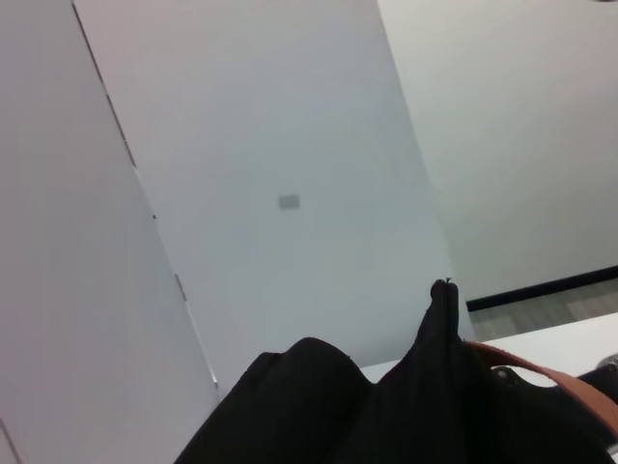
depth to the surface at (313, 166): 841mm
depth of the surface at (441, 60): 2386mm
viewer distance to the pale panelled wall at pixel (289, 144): 838mm
